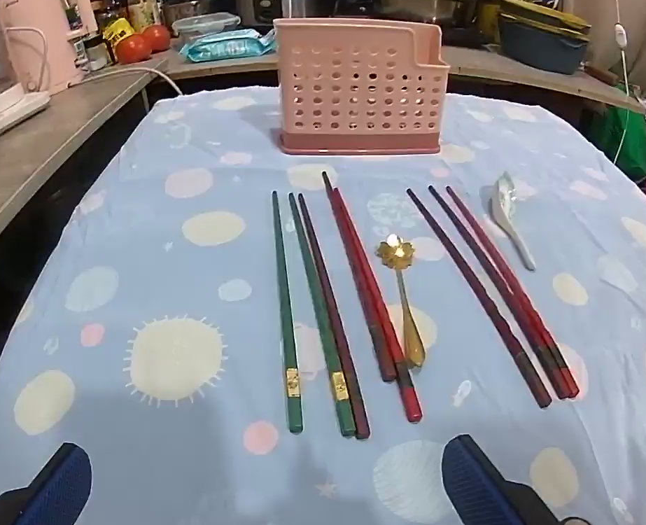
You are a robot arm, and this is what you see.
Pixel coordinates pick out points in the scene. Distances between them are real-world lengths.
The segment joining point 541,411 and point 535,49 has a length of 35 inches.
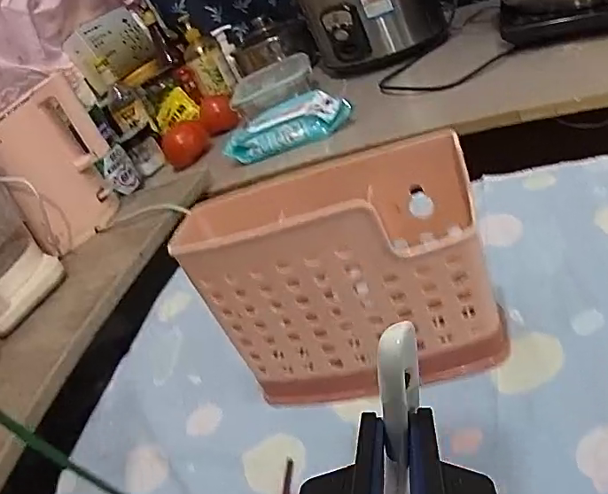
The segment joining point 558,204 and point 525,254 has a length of 3 inches.
